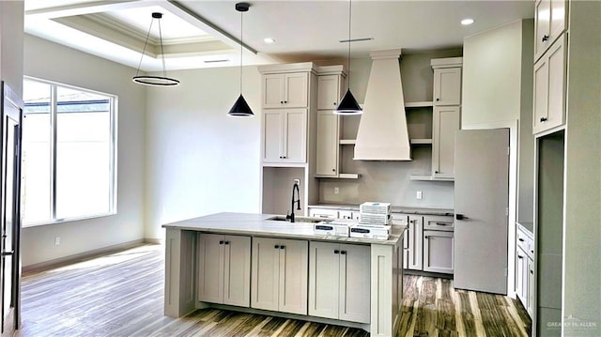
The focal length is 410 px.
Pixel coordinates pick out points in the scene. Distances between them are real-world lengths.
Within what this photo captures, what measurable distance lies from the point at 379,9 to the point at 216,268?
3.26 meters

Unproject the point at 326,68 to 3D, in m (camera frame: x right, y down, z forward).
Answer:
(0.40, -1.55, 6.25)

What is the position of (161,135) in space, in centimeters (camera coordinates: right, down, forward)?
(-260, -61, 756)

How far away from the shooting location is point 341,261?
3.71 m

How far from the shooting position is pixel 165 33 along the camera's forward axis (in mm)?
6176

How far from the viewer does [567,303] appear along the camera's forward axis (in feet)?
7.95

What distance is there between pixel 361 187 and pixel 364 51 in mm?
2086

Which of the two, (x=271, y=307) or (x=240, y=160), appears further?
(x=240, y=160)

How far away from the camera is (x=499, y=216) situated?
476cm

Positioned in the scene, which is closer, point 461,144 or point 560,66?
point 560,66

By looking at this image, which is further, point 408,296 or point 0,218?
point 408,296

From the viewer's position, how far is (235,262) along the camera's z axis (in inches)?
159

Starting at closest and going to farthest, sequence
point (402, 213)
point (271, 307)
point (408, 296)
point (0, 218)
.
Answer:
point (0, 218), point (271, 307), point (408, 296), point (402, 213)

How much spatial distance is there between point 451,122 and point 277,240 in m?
3.19

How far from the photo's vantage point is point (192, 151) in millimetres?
7406

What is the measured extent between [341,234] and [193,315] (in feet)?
5.63

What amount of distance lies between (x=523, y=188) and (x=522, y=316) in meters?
1.39

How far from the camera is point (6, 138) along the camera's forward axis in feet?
8.64

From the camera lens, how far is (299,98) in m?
6.14

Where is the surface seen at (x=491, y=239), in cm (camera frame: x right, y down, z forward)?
(227, 85, 481)

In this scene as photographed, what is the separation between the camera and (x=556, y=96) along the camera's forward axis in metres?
2.63

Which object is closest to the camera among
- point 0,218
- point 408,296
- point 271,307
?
point 0,218

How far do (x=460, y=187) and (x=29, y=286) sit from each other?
5311 mm
